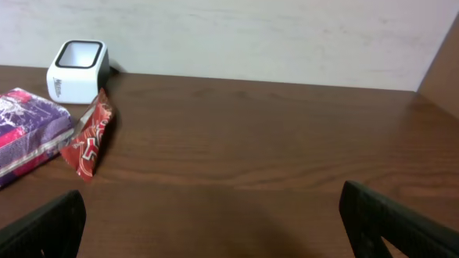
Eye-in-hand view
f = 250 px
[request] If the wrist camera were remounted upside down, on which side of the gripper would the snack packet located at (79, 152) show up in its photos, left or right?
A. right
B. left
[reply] A
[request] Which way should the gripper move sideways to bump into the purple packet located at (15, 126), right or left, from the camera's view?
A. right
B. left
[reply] B
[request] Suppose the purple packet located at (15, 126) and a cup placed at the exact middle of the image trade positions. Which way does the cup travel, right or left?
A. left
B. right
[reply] A
